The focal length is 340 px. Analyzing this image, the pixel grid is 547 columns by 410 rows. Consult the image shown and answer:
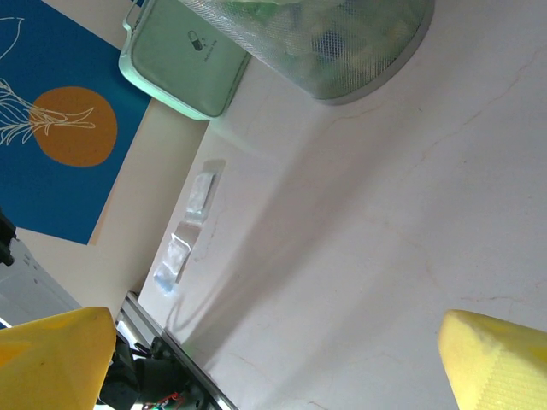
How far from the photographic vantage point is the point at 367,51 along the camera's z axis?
0.395m

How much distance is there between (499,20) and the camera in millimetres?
351

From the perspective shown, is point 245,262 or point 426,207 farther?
point 245,262

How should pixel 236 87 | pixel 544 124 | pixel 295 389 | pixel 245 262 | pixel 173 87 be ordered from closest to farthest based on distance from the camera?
pixel 544 124, pixel 295 389, pixel 245 262, pixel 173 87, pixel 236 87

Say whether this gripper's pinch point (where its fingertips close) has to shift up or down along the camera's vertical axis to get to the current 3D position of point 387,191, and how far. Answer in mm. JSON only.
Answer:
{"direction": "up", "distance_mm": 49}

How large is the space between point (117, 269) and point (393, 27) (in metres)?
0.715

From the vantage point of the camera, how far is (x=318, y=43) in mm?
379

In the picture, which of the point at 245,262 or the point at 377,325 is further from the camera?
the point at 245,262

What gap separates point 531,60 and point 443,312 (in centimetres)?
25.0

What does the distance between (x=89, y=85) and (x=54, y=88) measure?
6.3cm

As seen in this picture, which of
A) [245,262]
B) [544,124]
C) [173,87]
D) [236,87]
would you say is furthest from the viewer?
[236,87]

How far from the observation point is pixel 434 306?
298mm

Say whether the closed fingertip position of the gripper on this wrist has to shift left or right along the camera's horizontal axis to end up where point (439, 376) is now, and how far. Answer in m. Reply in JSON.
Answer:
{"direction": "right", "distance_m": 0.138}

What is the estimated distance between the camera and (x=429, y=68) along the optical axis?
1.290ft

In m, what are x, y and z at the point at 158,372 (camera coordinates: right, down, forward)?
(-0.168, 0.250, 0.496)

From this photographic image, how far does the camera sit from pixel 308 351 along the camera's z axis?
375 mm

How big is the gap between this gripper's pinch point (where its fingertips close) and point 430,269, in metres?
0.264

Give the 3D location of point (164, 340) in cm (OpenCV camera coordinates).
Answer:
(-19.0, 23.9, 59.1)

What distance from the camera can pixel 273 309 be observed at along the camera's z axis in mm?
435

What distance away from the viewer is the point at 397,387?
29.5 cm

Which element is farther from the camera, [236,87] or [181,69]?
[236,87]

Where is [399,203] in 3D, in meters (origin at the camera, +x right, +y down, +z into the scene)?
(0.137, -0.001, 0.359)

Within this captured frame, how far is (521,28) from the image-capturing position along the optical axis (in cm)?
33.1

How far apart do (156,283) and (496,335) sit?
0.692m

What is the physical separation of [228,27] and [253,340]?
0.389 meters

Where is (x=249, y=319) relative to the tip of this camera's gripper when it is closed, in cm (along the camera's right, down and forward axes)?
(-3.1, 12.3, 36.8)

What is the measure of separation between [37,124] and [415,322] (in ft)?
2.354
